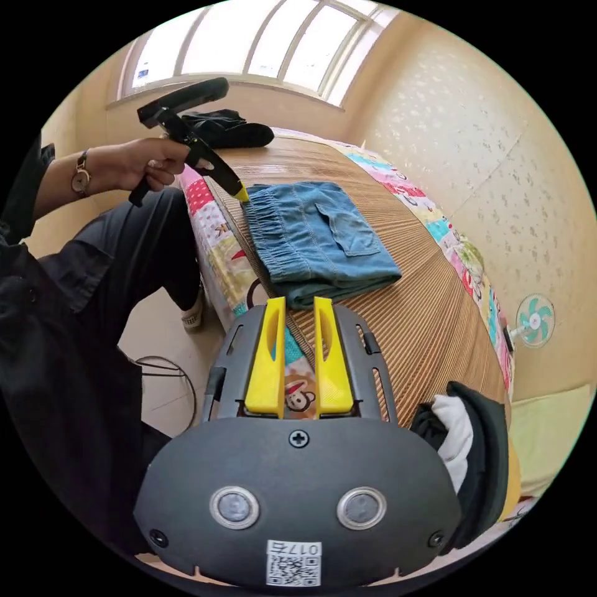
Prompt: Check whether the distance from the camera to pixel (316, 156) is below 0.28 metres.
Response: no

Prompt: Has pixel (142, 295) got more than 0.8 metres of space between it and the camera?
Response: no

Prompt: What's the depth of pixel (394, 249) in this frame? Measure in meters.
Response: around 0.466 metres

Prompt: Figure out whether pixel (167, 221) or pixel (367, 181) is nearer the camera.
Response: pixel (167, 221)

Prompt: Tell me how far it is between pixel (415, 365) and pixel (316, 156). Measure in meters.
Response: around 0.913 metres

